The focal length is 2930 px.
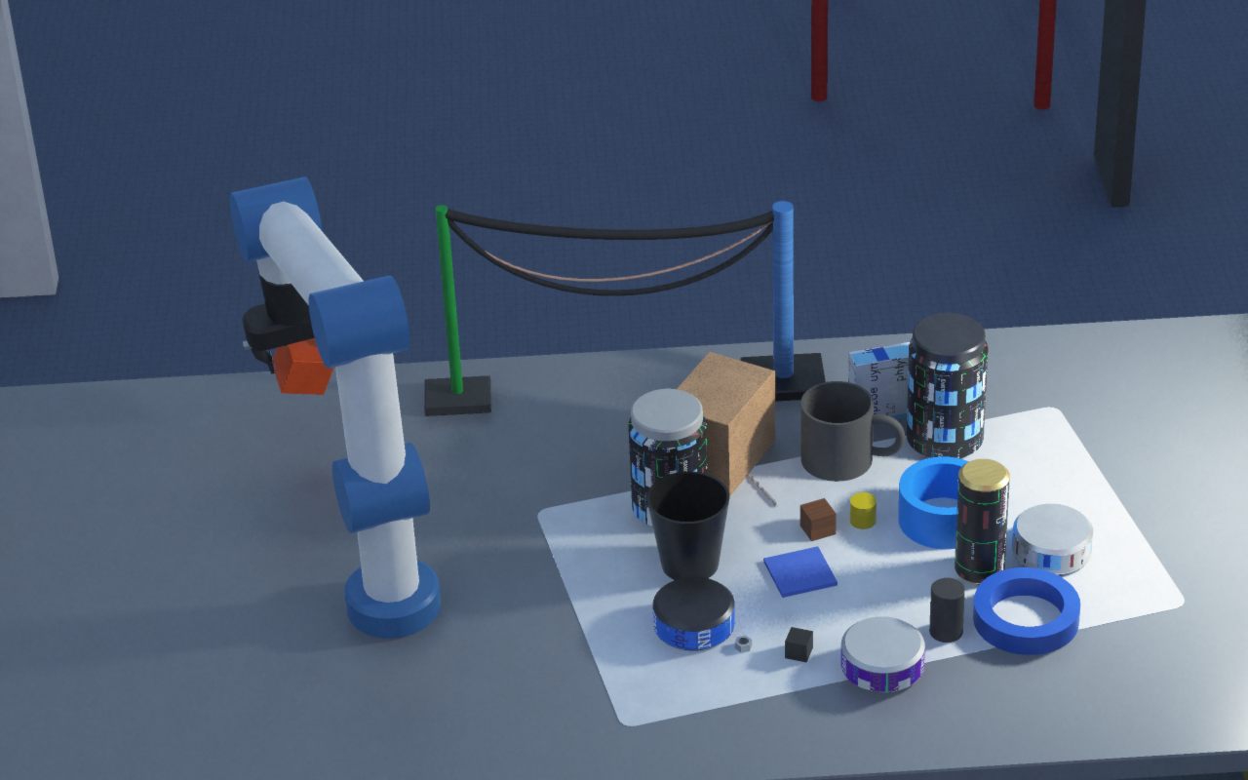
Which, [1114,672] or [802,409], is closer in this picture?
[1114,672]

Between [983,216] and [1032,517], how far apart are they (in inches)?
65.59

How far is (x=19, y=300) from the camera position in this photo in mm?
4642

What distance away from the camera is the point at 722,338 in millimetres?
4493

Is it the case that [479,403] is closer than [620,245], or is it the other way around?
[479,403]

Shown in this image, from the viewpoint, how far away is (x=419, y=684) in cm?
300.4

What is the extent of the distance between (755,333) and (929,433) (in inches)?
50.10

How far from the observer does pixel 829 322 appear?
14.822 feet

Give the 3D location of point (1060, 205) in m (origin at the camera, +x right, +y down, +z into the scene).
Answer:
(0.707, -0.299, 4.754)

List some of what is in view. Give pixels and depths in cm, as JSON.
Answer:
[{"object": "nut", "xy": [743, 646], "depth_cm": 302.0}]

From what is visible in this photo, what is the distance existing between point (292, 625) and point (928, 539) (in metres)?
0.684

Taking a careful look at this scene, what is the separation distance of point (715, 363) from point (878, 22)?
2.109 metres

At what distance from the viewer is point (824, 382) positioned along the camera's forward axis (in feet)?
10.689

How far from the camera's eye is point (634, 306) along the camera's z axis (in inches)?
179.90

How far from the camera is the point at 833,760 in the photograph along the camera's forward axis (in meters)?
2.895

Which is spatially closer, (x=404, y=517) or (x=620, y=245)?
(x=404, y=517)

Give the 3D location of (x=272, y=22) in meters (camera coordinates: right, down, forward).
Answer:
(-0.638, -0.666, 5.320)

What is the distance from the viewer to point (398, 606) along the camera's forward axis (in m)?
3.049
